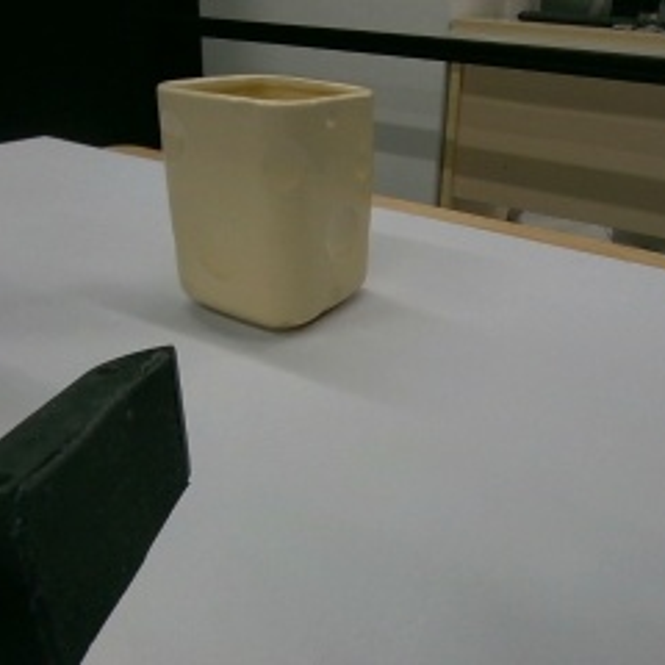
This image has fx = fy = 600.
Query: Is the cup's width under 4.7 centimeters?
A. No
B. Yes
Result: A.
